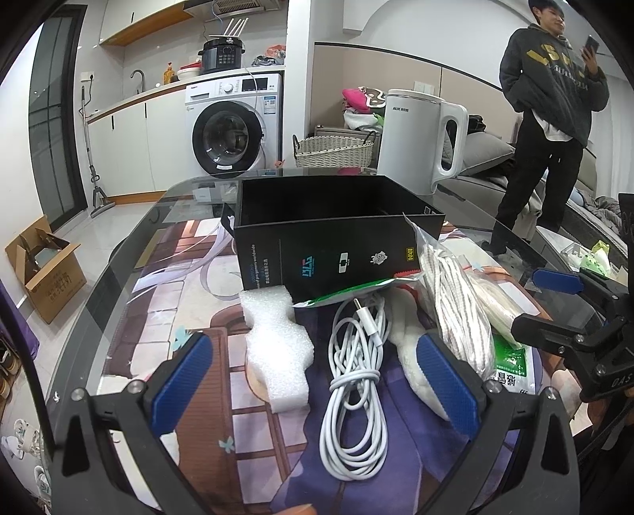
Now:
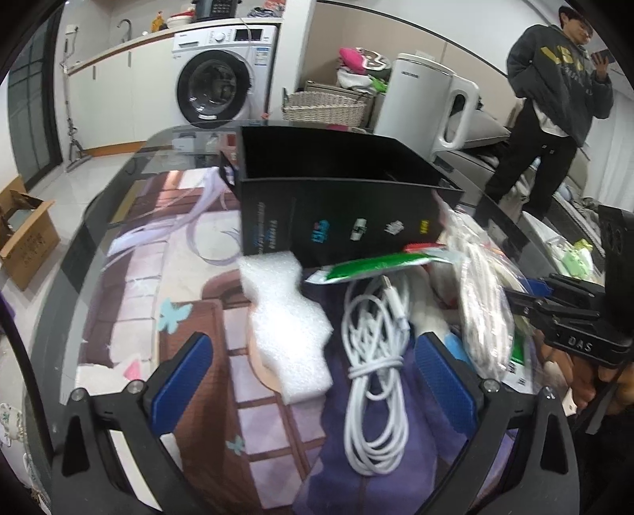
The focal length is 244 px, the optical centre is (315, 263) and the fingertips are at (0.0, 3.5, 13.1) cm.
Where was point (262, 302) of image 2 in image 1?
[255, 326]
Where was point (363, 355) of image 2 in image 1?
[343, 370]
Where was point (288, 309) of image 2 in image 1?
[276, 331]
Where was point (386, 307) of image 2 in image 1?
[361, 326]
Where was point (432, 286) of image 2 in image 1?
[420, 309]
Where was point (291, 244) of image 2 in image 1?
[284, 279]
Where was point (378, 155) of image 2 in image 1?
[364, 193]
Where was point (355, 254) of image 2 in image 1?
[344, 285]
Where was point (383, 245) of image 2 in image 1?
[372, 276]
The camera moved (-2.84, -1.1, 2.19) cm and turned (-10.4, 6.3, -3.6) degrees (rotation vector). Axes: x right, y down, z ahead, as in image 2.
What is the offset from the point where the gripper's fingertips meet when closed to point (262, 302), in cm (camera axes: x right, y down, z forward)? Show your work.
Match in image 1: (255, 326)
Lens distortion: small
With the camera's turn undone = (255, 326) rotated by (10.4, -6.3, 3.6) degrees = (225, 277)
Shift in x = 225 - 262 = -37 px
Pixels from centre = 225 - 315 = -90 px
Depth = (focal length * move right - pixels from centre * move ahead) / shift = (244 * (-2.84) - (-90) * 2.19) / (-37) = (-692.96 - (-197.1)) / (-37) = -495.86 / (-37) = 13.4 cm
Right of the camera = (x - centre x) * depth / focal length = (262 - 315) * 13.4 / 244 = -2.9 cm
Down from the camera = (y - centre y) * depth / focal length = (302 - 263) * 13.4 / 244 = 2.1 cm
From the fingertips = (right, down, depth) - fingertips = (-2.9, 2.1, 13.4) - (0.0, 3.5, 13.1) = (-2.9, -1.4, 0.3) cm
Would closing now pinch that exact spot? maybe
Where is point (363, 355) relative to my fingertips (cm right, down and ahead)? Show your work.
Match in image 1: (343, 370)
Lens distortion: small
With the camera's turn undone = (343, 370) rotated by (10.4, -6.3, 3.6) degrees = (310, 321)
Shift in x = 310 - 363 = -53 px
Pixels from centre = 310 - 315 = -5 px
Depth = (focal length * move right - pixels from centre * move ahead) / shift = (244 * (-2.84) - (-5) * 2.19) / (-53) = (-692.96 - (-10.95)) / (-53) = -682.01 / (-53) = 12.9 cm
Right of the camera ~ 2.7 cm
Down from the camera ~ 5.2 cm
From the fingertips = (right, down, depth) - fingertips = (2.7, 5.2, 12.9) - (0.0, 3.5, 13.1) = (2.7, 1.7, -0.2) cm
Would closing now pinch that exact spot? maybe
